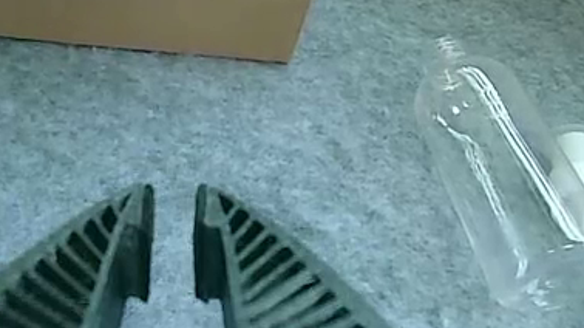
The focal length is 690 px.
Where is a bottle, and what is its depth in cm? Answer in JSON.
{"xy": [547, 248], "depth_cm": 25.2}
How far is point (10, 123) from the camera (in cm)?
25.9
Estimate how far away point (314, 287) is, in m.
0.100
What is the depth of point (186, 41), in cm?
29.7
